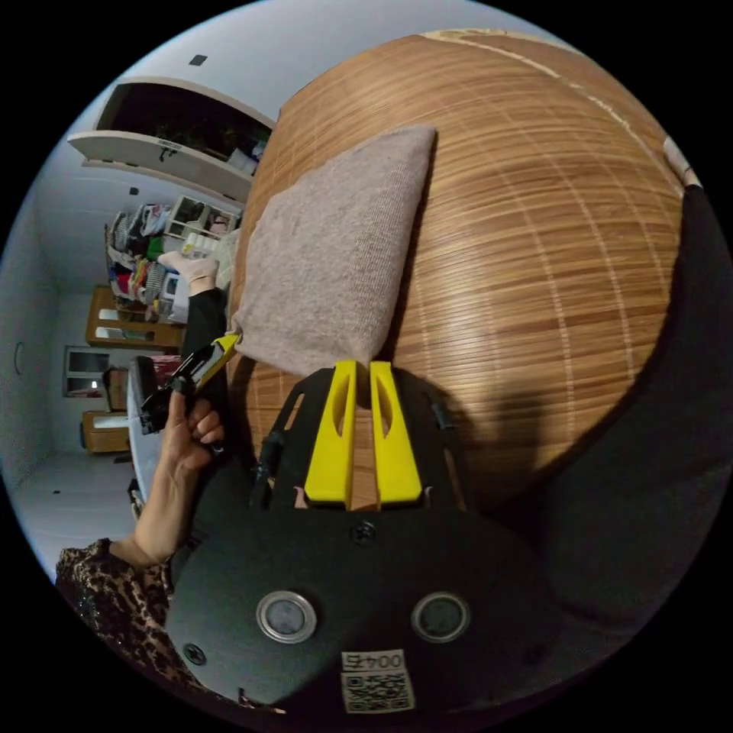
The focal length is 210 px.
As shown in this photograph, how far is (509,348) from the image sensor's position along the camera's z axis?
0.535ft

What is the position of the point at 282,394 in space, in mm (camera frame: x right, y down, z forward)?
(-139, 37, 319)

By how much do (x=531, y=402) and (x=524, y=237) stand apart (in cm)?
15.4

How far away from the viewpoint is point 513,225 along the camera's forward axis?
0.496 feet

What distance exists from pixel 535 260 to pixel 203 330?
74.6 centimetres

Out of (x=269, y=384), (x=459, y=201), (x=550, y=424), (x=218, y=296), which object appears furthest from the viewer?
(x=218, y=296)

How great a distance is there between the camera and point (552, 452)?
138mm

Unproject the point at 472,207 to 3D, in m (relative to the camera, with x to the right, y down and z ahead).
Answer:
(0.109, -0.174, 0.171)

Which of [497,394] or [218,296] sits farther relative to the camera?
[218,296]

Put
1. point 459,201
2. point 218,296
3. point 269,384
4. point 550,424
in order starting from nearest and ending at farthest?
1. point 550,424
2. point 459,201
3. point 269,384
4. point 218,296

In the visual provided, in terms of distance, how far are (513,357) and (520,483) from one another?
11.7cm

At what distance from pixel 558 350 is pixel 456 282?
0.376 ft

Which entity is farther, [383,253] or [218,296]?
[218,296]

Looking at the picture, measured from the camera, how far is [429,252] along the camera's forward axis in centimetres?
20.1

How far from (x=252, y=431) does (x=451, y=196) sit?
1.608 feet

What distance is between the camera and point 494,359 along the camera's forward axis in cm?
17.0

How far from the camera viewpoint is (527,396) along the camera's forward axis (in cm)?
15.4

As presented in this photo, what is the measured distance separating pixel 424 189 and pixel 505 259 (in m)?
0.136

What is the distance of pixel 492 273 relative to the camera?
0.168 m

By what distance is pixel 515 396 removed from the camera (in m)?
0.160

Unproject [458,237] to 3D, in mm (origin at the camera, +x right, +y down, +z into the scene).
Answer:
(91, -136, 183)

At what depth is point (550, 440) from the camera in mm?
140
